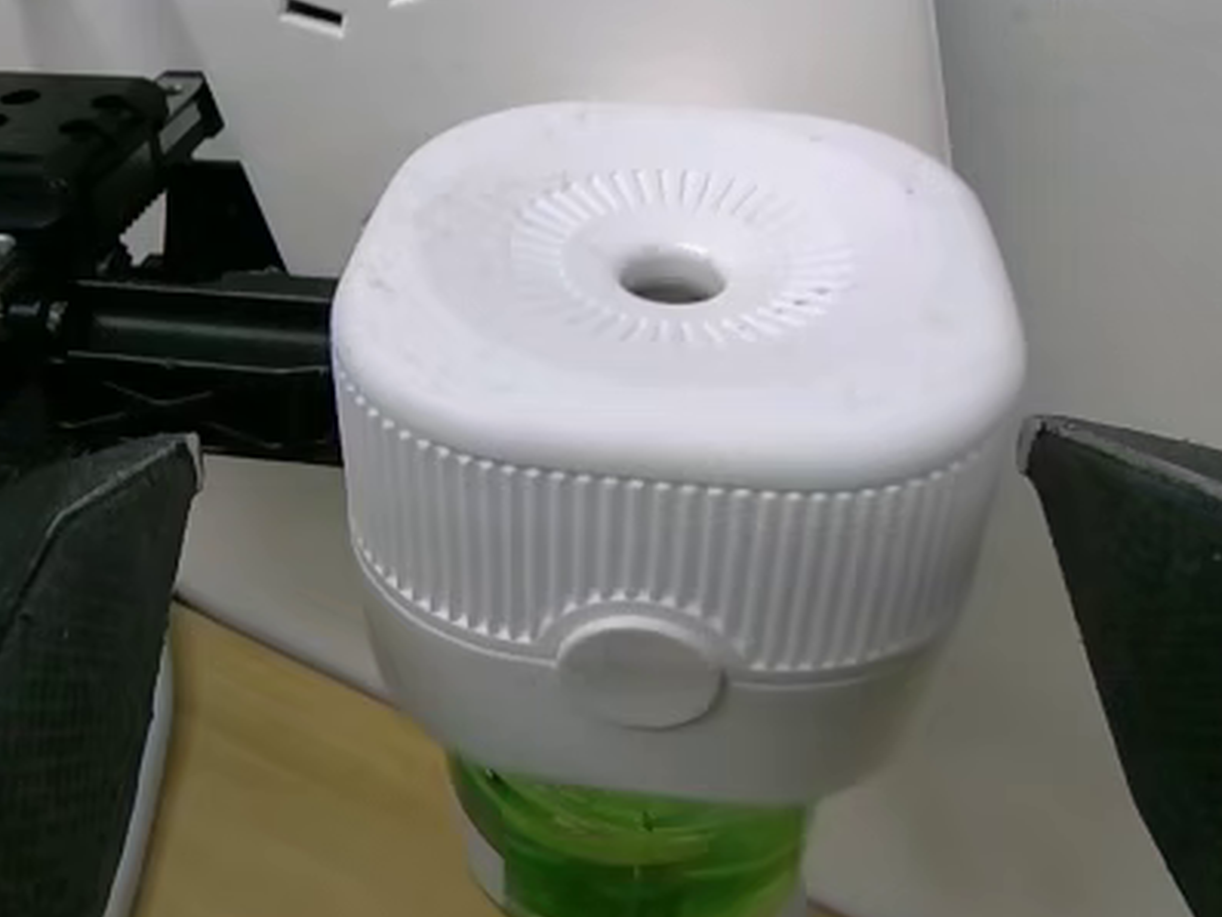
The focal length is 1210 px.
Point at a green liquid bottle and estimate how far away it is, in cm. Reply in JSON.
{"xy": [617, 878], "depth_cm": 13.1}
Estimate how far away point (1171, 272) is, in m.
0.161
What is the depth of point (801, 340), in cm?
8.9
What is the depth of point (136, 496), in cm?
9.0
